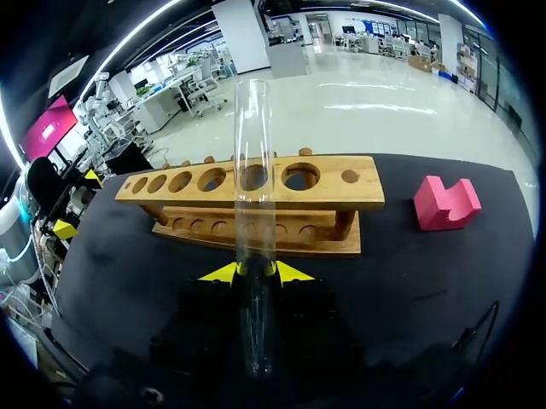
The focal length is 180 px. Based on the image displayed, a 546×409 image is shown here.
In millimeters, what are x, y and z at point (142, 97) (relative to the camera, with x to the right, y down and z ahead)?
(-2621, -2230, 2869)

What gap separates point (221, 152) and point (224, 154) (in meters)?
0.06

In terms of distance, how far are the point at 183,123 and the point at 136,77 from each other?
4.58 m

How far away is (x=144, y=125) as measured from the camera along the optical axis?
300.3 centimetres

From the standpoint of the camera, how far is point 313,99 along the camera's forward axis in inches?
83.91

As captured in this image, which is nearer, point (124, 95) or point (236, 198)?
point (236, 198)

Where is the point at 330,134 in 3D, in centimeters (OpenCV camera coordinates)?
(66.4, -62.3, 158.0)

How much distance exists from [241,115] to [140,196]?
11.4 cm

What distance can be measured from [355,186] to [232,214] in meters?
0.13

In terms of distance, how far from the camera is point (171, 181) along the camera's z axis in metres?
0.13

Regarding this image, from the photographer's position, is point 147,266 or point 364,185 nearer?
point 364,185

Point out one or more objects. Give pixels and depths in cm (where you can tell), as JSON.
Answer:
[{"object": "test tube", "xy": [254, 196], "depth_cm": 9.0}, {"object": "pink block", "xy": [445, 204]}, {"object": "rack", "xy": [367, 192], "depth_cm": 8.1}]

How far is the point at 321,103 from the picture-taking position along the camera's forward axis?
201.3 centimetres

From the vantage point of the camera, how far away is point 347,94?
207.3 centimetres

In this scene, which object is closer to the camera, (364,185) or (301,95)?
(364,185)

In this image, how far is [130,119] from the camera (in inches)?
111.95

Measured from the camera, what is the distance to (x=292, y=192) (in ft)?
0.31

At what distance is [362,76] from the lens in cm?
246.4
